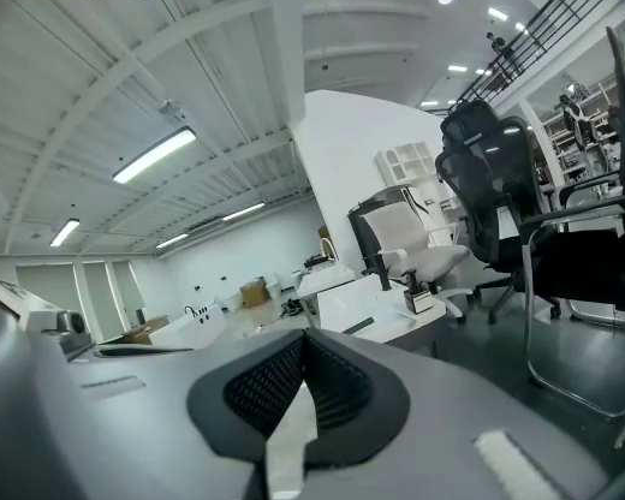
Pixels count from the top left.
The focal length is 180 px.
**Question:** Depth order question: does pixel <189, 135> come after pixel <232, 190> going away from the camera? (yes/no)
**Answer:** no

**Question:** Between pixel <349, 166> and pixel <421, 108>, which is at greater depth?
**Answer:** pixel <421, 108>

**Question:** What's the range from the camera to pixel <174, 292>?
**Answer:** about 4.89 m

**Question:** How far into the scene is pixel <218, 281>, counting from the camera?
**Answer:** about 5.00 m

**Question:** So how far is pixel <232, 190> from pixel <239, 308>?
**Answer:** about 3.34 m

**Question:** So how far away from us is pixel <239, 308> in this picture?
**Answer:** about 4.99 m

